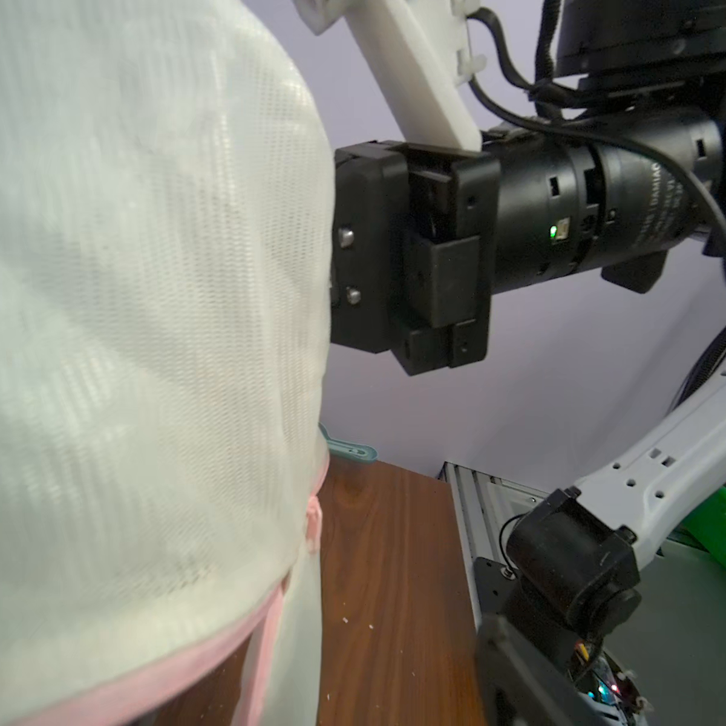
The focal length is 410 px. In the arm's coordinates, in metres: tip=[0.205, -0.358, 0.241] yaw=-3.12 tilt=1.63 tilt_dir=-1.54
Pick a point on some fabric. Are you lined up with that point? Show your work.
Fabric: at (31, 187)
Going straight down, the gripper lands: below the picture
Offset right in the picture ≈ -0.054 m
Offset up in the picture ≈ -0.005 m (measured in the arm's xy plane; from this camera angle, the point appears above the landing spot)
Picture right, in the arm's axes = (cos(yaw), sin(yaw)) = (cos(-3.12), sin(-3.12)) = (-1.000, -0.022)
Picture up, in the arm's axes = (-sin(yaw), cos(yaw)) = (0.022, -1.000)
Move = offset right · picture right + offset up · picture up = -0.054 · (-1.000, -0.022) + (-0.005) · (0.022, -1.000) = (0.054, 0.006) m
Goal = tip + move = (0.205, -0.358) + (0.054, 0.006) = (0.259, -0.352) m
Length of the move = √(0.054² + 0.006²) = 0.054 m
Lined up (within 0.02 m)? 0.054 ≥ 0.02, so no
